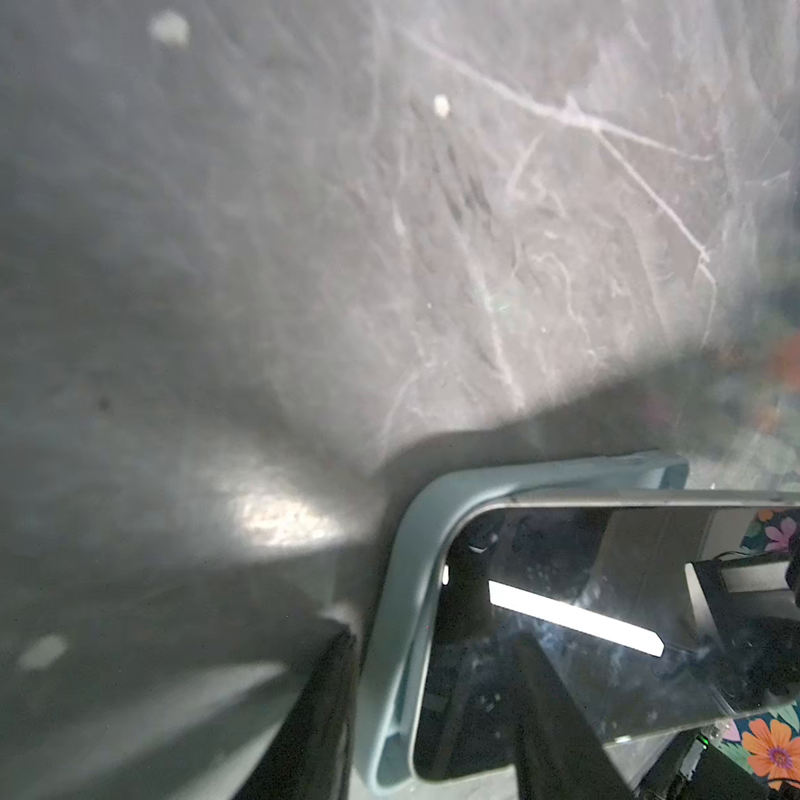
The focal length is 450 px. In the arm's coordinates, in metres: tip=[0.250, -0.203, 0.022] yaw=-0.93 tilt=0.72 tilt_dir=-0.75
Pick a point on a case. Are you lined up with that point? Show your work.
Case: at (404, 625)
Where the gripper would land, going straight down: (393, 621)
Offset right in the picture ≈ -0.005 m (as if seen from straight overhead; perspective puts the point's pixel right of the landing spot)
Offset up in the picture ≈ 0.009 m
Picture right, in the arm's axes = (cos(yaw), sin(yaw)) = (cos(-0.93), sin(-0.93)) = (0.598, -0.802)
Picture up, in the arm's axes = (-sin(yaw), cos(yaw)) = (0.802, 0.598)
Move = offset right · picture right + offset up · picture up = -0.005 · (0.598, -0.802) + 0.009 · (0.802, 0.598) = (0.004, 0.009) m
Goal = tip + move = (0.250, -0.203) + (0.004, 0.009) = (0.254, -0.194) m
Length of the move = √(0.004² + 0.009²) = 0.010 m
Lined up (within 0.02 m)? 0.010 < 0.02, so yes
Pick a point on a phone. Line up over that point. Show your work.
Phone: at (621, 625)
Where the gripper would land, going straight down: (393, 621)
Offset right in the picture ≈ 0.049 m
Offset up in the picture ≈ -0.010 m
Picture right, in the arm's axes = (cos(yaw), sin(yaw)) = (cos(-0.93), sin(-0.93)) = (0.598, -0.802)
Picture up, in the arm's axes = (-sin(yaw), cos(yaw)) = (0.802, 0.598)
Move = offset right · picture right + offset up · picture up = 0.049 · (0.598, -0.802) + (-0.010) · (0.802, 0.598) = (0.021, -0.045) m
Goal = tip + move = (0.250, -0.203) + (0.021, -0.045) = (0.271, -0.248) m
Length of the move = √(0.021² + (-0.045)²) = 0.050 m
Lined up before the move (within 0.02 m)? 0.050 ≥ 0.02, so no
